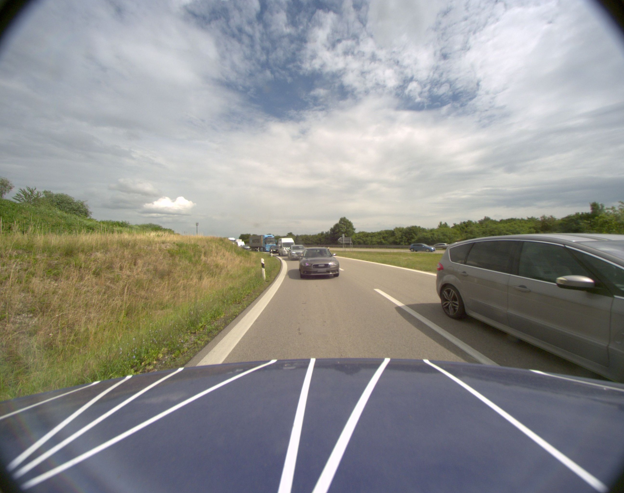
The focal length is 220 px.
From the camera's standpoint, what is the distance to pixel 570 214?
146 feet

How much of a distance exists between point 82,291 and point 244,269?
11836 millimetres

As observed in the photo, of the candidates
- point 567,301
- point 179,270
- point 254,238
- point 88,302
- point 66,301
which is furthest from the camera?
point 254,238

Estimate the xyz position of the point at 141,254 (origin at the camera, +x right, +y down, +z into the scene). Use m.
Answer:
(-7.68, 0.35, 9.98)

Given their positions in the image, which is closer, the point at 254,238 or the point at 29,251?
the point at 29,251

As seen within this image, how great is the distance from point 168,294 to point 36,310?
3.40 metres

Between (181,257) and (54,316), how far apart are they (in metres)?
7.62

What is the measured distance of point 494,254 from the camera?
3540 mm

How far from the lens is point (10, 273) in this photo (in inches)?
212

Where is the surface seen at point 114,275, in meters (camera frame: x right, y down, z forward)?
(-6.79, 1.00, 7.61)

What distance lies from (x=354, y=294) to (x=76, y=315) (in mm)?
7445

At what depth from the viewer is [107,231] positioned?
64.9 feet

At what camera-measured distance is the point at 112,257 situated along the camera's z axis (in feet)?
27.8

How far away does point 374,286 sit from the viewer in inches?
336

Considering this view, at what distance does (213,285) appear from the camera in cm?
1112

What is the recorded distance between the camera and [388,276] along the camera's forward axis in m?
11.0

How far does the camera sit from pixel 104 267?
7570mm

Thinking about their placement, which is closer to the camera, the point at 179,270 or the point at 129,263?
the point at 129,263

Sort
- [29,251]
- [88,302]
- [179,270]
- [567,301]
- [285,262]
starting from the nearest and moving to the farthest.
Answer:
1. [567,301]
2. [88,302]
3. [29,251]
4. [179,270]
5. [285,262]

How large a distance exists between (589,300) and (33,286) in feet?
33.5

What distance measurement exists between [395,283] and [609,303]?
23.1ft

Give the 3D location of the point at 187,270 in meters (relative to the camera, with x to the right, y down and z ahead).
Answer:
(-6.39, 1.23, 11.37)

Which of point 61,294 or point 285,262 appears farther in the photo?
point 285,262
